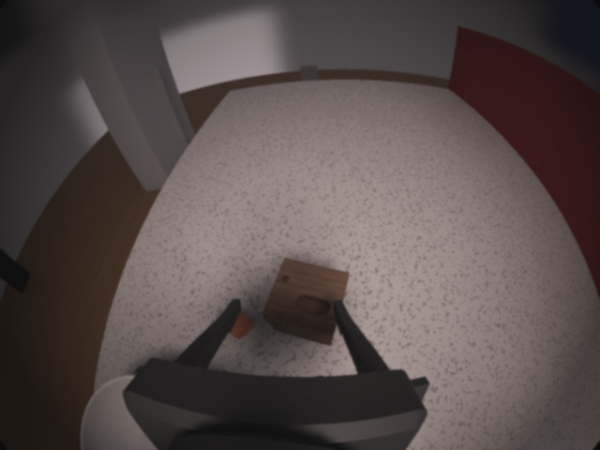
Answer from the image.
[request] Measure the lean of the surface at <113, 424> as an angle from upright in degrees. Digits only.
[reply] 28
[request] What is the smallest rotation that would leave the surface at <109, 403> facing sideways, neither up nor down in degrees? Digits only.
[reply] 15
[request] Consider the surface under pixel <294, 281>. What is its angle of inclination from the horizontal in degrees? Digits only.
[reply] 0
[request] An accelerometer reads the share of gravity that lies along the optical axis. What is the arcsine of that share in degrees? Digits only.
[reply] 52
